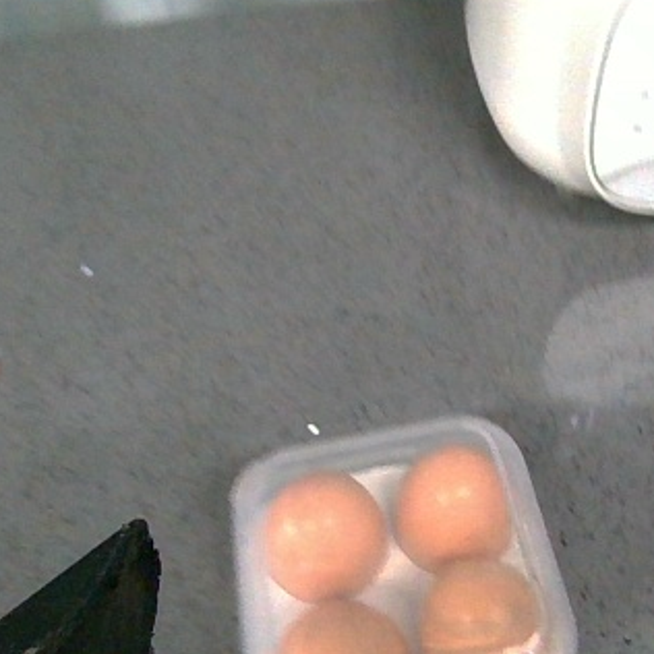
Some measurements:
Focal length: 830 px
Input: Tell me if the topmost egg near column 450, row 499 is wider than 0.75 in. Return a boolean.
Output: True
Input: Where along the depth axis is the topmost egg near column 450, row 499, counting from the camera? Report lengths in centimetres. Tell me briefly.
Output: From the lens, the topmost egg near column 450, row 499 is about 26.9 cm away.
